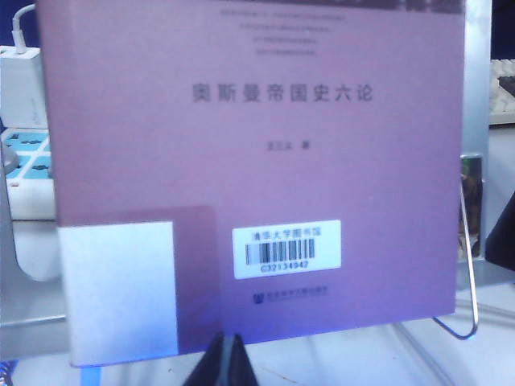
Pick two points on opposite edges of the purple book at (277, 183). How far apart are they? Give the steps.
Physical span ≈ 14.7 cm
Edges: (55, 183), (459, 183)
Span in the image = 459 − 55 = 404 px
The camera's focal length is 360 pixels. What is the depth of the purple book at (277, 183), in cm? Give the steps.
Depth = focal length × physical span / span in the image = 360 × 14.7 / 404 = 13.1 cm
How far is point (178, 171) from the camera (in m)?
0.12
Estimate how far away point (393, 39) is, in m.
0.13
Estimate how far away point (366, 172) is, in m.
0.14
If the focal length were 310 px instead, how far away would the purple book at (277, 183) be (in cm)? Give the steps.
Depth = focal length × physical span / span in the image = 310 × 14.7 / 404 = 11.3 cm
